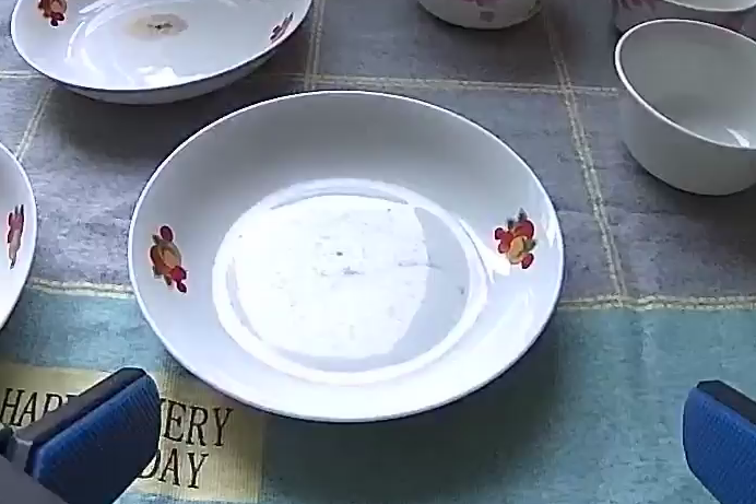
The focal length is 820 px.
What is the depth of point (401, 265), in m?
0.361
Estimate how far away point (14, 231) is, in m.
0.335
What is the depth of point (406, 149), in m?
0.396
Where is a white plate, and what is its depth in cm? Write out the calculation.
Location: (333, 255)
Opposite edges: (129, 255), (563, 255)
Size in the image = 563 - 129 = 434 px
True size ~ 18.1 cm
Distance = focal length * true size / size in the image = 820 * 18.1 / 434 = 34.2 cm
